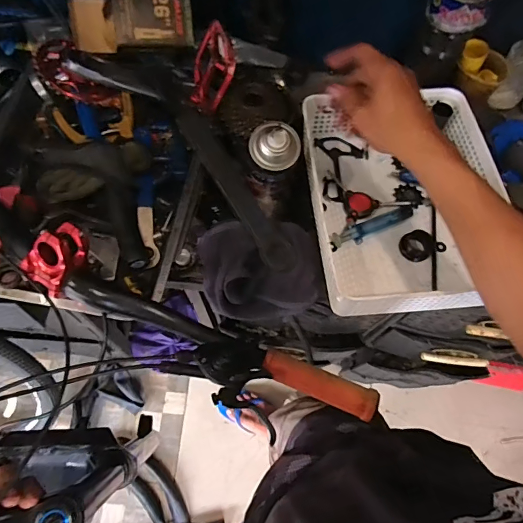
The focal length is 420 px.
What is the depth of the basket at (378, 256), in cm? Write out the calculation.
Opposite edges: (422, 89), (421, 311)
True span ≈ 32.0 cm
Apparent span = √((422 - 421)² + (311 - 89)²) = 222 px
Distance from the camera = focal length · true span / apparent span = 420 · 32.0 / 222 = 60.5 cm
